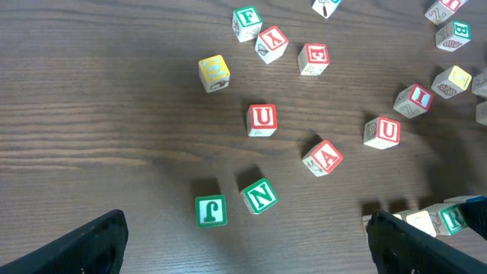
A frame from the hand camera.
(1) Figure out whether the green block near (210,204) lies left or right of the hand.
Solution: left
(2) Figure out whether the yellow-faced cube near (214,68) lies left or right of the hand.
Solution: left
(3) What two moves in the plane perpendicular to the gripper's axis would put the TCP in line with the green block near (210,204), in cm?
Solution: 3.5 cm to the left; 10.0 cm down
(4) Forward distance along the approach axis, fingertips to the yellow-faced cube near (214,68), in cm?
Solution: approx. 23.1 cm
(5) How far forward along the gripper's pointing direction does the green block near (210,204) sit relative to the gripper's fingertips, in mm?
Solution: approx. 126 mm
